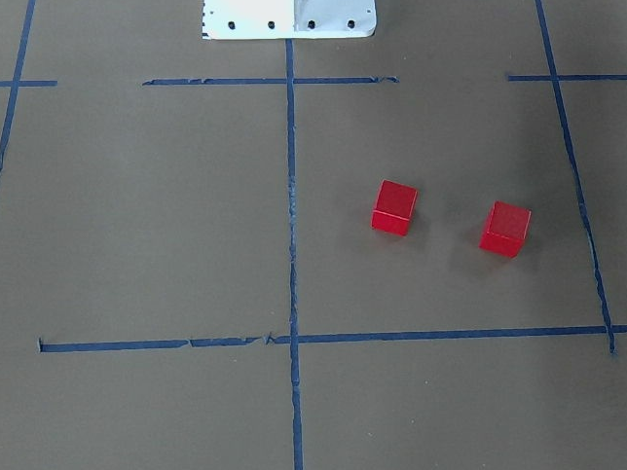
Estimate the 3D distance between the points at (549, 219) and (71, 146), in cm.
66.8
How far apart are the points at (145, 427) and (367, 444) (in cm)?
26.0
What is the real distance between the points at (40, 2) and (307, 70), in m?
0.430
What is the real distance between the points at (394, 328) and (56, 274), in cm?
43.5
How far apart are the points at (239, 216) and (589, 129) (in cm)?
52.6
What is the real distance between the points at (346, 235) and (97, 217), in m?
0.330
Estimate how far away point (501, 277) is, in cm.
88.3
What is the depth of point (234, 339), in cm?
83.2
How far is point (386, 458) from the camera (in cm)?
78.2
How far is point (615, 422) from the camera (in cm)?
81.0
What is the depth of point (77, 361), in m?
0.813
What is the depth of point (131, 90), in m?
0.978
